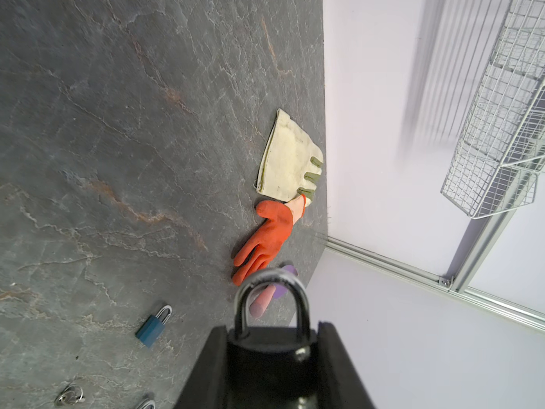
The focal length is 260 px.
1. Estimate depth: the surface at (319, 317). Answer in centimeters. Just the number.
81.4
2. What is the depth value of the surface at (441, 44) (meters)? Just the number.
0.450
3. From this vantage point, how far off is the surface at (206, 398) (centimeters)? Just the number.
6.5
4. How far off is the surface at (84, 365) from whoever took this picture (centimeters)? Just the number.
24.0
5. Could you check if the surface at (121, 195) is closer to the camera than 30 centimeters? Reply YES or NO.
YES
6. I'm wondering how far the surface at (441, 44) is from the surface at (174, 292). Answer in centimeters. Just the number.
55.9
